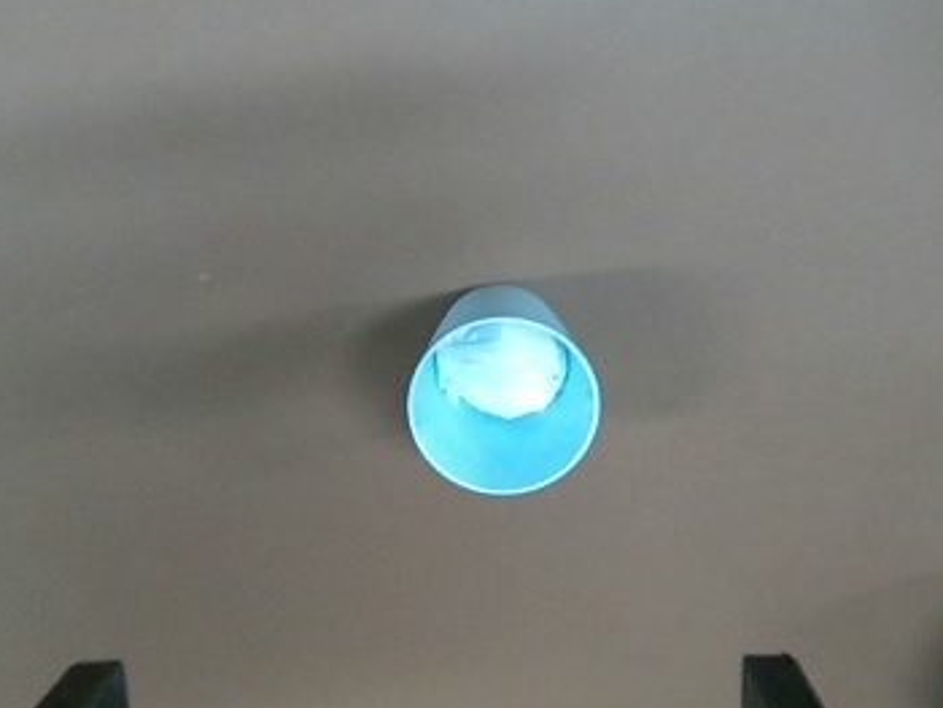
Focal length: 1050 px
Would you say the sky-blue cup seen at (491, 456) is less than 20 cm from the gripper's fingertips? (Y/N)
Answer: N.
